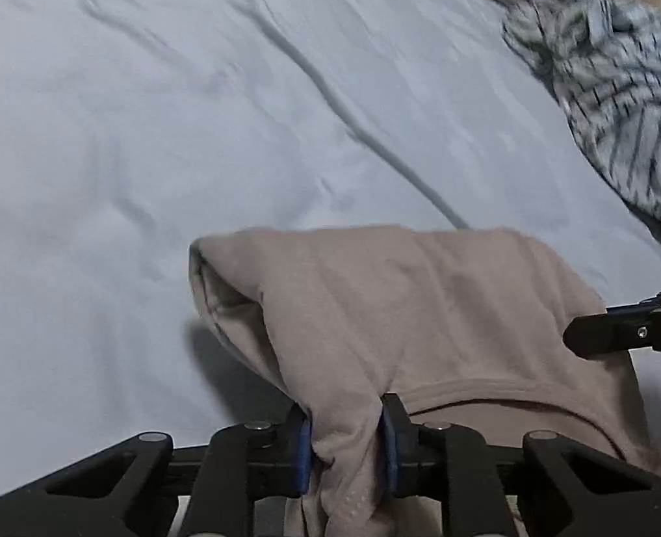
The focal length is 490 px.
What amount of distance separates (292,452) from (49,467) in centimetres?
12.2

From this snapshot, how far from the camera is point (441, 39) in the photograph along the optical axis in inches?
20.01

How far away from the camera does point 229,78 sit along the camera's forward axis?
0.311m

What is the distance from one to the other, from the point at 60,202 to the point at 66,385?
94 millimetres

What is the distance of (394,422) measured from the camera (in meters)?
0.105

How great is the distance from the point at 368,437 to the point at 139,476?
0.060 meters

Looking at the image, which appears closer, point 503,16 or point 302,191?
point 302,191

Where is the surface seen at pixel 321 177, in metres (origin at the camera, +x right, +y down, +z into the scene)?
(-0.006, -0.056, 0.292)

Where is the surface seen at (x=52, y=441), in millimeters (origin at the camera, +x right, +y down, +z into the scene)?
(-110, 66, 159)

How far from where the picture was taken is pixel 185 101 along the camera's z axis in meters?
0.283

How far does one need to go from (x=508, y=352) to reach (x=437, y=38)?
444 mm

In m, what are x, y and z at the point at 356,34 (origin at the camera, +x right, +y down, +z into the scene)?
(0.022, -0.222, 0.422)

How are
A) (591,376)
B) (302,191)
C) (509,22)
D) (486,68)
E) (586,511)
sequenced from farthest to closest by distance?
(509,22)
(486,68)
(302,191)
(591,376)
(586,511)

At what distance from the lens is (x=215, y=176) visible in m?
0.259

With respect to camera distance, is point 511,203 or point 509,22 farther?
point 509,22

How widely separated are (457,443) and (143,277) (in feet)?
0.560

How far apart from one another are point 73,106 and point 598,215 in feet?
1.467

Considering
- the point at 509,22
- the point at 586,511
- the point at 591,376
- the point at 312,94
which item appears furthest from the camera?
the point at 509,22

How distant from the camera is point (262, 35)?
36.1 centimetres

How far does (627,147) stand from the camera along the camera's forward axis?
18.93 inches

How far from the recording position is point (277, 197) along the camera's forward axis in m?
0.270

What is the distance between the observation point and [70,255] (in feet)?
0.668

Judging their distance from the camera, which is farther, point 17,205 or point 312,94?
point 312,94
